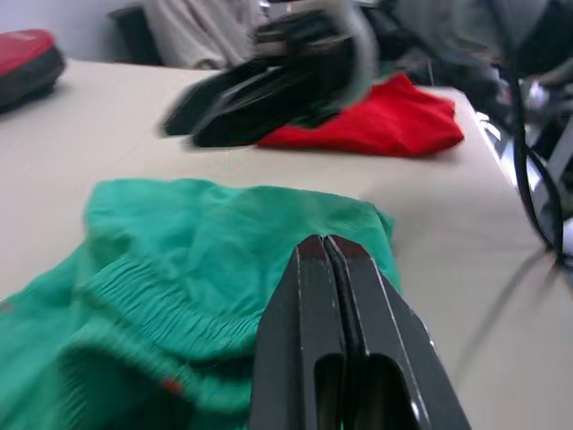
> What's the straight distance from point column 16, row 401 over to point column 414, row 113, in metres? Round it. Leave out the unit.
0.40
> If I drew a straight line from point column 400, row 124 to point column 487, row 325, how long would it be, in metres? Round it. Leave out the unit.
0.24
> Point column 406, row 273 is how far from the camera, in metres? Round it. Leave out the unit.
0.23
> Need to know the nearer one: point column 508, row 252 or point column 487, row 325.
point column 487, row 325
